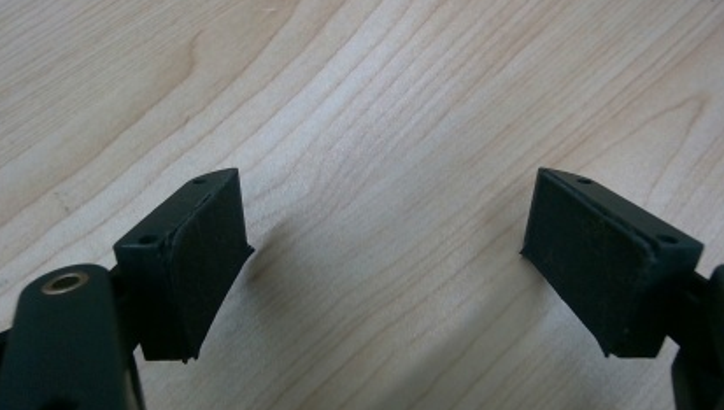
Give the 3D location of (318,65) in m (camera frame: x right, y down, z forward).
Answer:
(-0.015, -0.047, 0.127)

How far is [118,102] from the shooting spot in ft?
0.42

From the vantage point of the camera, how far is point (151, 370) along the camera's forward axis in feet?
0.33

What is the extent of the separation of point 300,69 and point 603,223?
100 mm

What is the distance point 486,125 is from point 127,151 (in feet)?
0.37

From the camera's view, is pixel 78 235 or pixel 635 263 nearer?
pixel 635 263

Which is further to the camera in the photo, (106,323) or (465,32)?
(465,32)

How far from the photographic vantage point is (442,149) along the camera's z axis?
114 mm

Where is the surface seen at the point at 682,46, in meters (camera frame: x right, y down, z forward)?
(0.103, -0.051, 0.122)

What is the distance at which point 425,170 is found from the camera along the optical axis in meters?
0.11

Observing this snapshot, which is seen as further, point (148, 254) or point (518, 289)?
point (518, 289)

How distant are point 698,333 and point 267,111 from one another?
0.12m

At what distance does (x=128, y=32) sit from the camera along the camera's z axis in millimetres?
138

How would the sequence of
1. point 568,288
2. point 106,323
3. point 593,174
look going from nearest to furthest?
point 106,323 < point 568,288 < point 593,174

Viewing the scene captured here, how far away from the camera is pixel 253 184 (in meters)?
0.11

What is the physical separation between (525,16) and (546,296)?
94mm

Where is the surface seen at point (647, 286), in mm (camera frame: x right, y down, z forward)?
(49, 14, 64)

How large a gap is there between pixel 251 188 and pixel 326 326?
4.6cm

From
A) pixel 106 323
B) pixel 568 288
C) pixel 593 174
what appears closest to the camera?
pixel 106 323

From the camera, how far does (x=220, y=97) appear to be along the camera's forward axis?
0.13 metres

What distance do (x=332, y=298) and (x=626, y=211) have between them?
0.229 ft

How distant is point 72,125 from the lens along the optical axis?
126mm

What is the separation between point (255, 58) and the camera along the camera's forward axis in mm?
130
